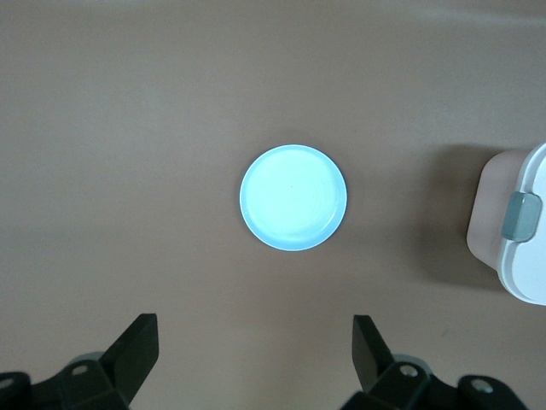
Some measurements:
TCP delta to the blue plate at (x=293, y=198):
4.0 cm to the right, 4.2 cm up, 43.0 cm forward
